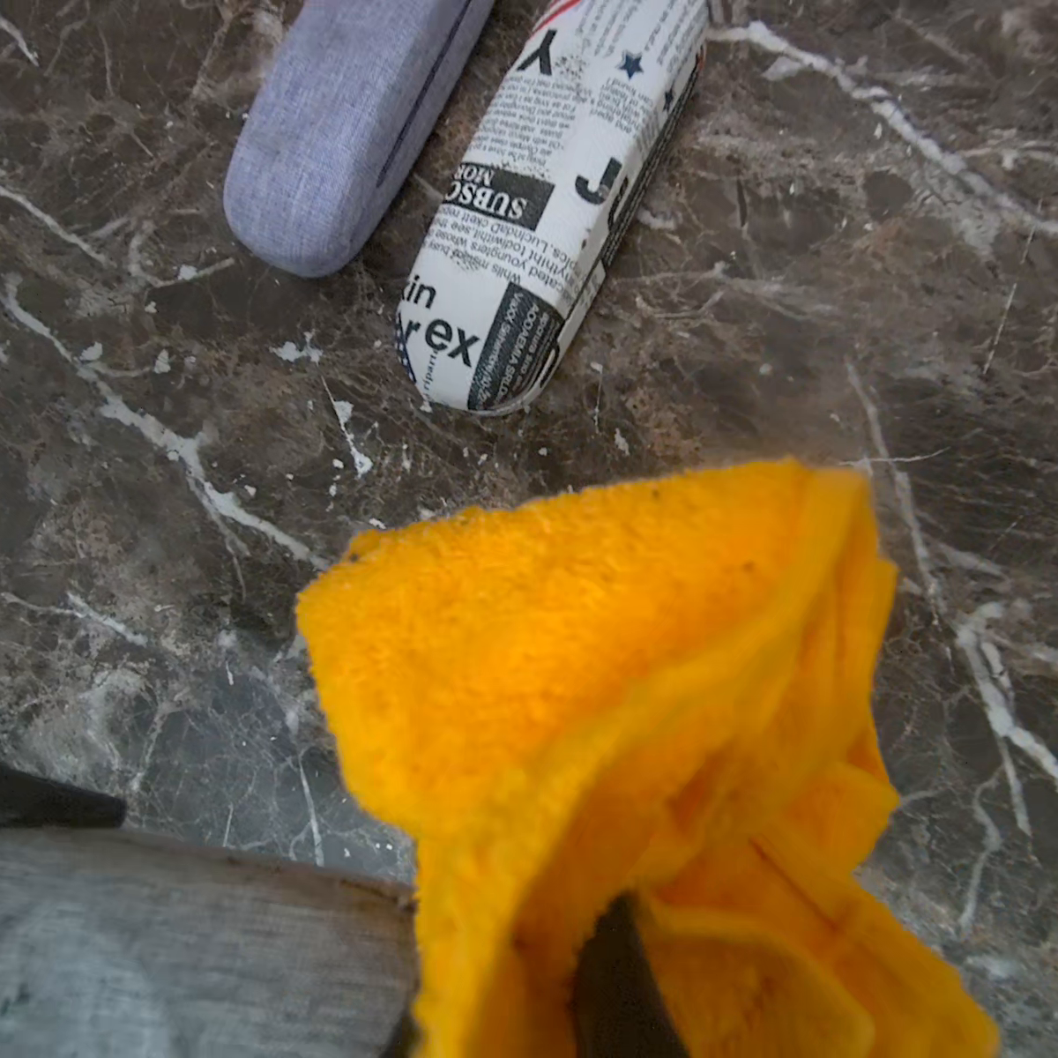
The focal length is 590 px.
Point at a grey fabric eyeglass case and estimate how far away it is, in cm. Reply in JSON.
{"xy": [368, 63], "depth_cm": 21.1}
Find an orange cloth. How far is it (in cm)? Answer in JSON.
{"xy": [592, 666], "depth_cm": 8.1}
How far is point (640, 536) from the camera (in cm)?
8.9
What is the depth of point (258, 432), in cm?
25.5
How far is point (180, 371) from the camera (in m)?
0.264
